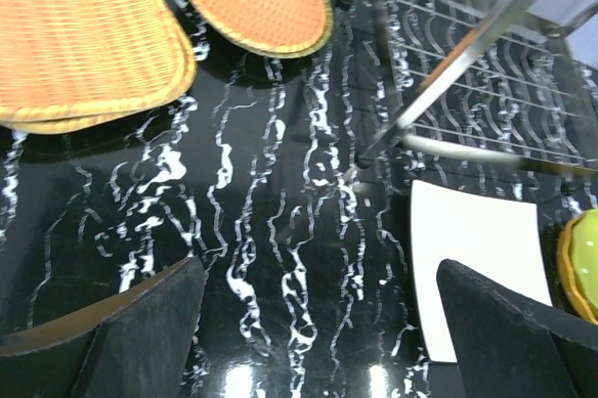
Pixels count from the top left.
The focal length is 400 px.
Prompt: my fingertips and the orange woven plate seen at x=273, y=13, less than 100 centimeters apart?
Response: Yes.

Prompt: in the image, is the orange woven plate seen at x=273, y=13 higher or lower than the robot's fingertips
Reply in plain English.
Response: The orange woven plate seen at x=273, y=13 is higher in the image.

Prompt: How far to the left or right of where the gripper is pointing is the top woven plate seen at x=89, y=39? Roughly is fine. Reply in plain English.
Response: That's 23 centimeters left.

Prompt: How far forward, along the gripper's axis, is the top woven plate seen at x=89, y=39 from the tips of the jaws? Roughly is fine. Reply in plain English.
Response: 29 centimeters ahead.

